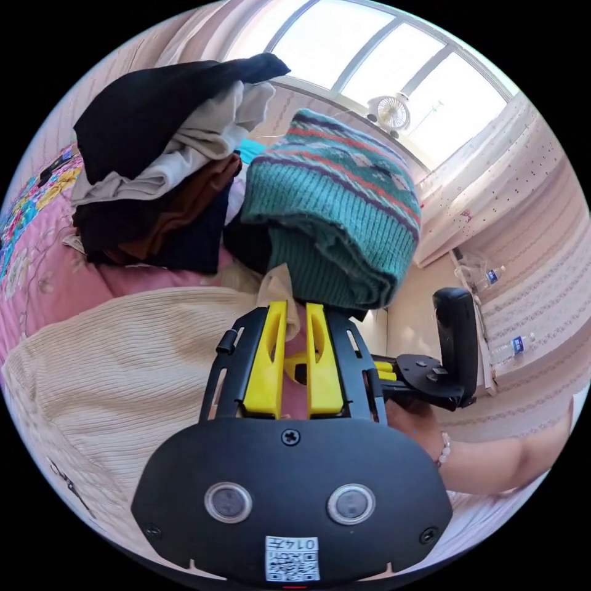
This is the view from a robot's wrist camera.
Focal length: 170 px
> Less than 14 cm between the lens and point <404, 246>?
no
> Less than 30 cm from the camera: is that where point <161, 376> is?
yes
> If you measured from the camera, how much farther would point <354, 309> be than point <401, 252>?
The difference in camera distance, point <354, 309> minus point <401, 252>, is 9.4 cm.
> Report the depth value at point <219, 185>.
Seen from the camera, point <219, 185> lies at a depth of 22.1 cm.
> i need the depth for point <225, 292>
The depth at point <225, 292> is 24.8 cm.
> How far from the camera would you say point <302, 187> is?
The image puts point <302, 187> at a depth of 18.6 cm.
